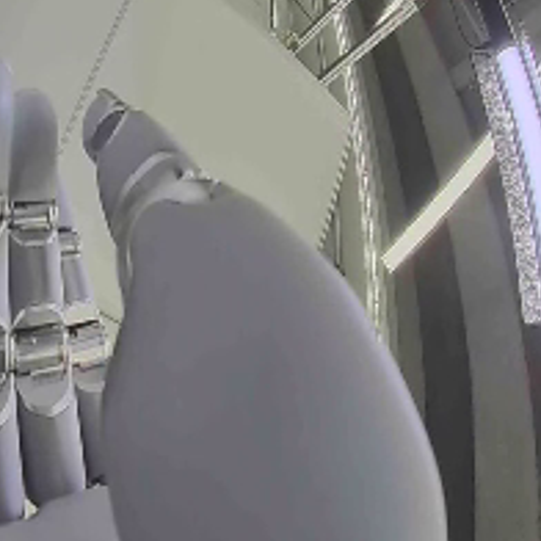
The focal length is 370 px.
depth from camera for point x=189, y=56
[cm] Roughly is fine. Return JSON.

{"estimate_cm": 117}

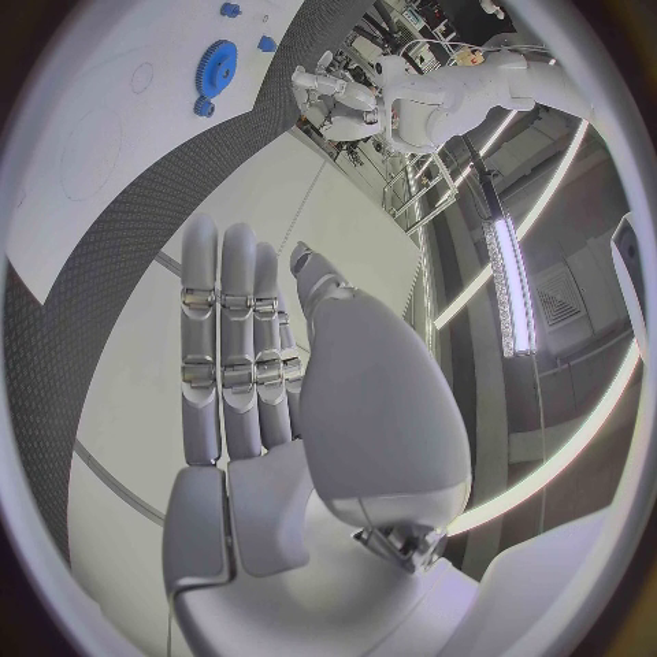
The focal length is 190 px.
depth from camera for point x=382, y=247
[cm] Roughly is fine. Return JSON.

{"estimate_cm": 127}

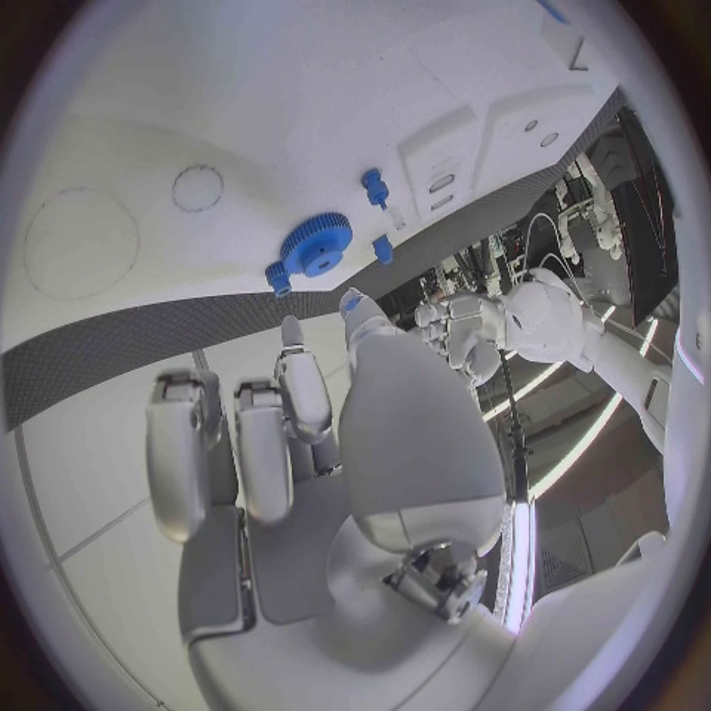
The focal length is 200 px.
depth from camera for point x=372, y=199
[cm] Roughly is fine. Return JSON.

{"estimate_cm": 11}

